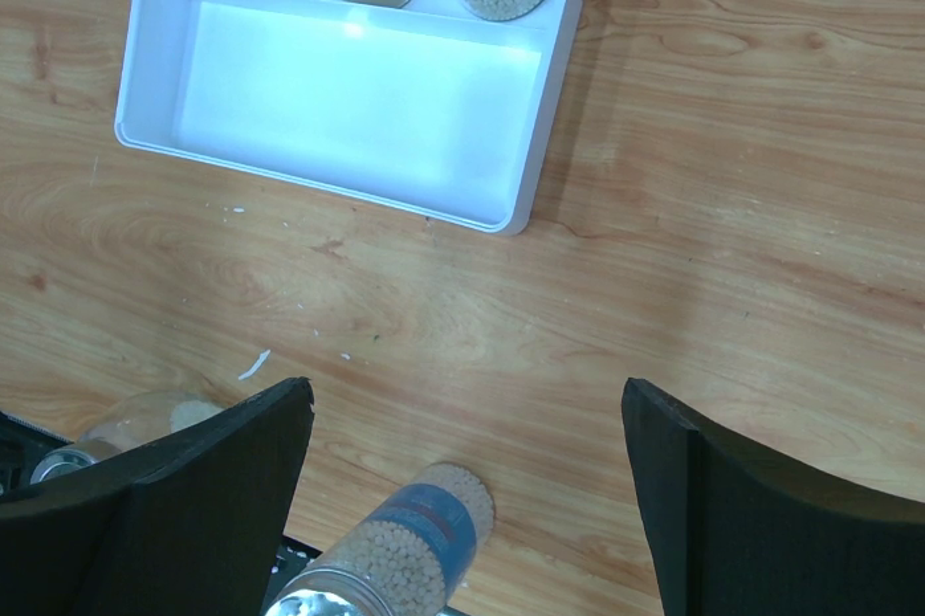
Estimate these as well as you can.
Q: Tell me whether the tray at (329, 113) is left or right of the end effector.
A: I'd say left.
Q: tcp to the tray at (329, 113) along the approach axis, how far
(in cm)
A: The tray at (329, 113) is 24.8 cm ahead.
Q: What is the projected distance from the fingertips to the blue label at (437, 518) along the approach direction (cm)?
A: Roughly 2.6 cm ahead of the tips.
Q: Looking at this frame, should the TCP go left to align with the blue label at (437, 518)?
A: yes
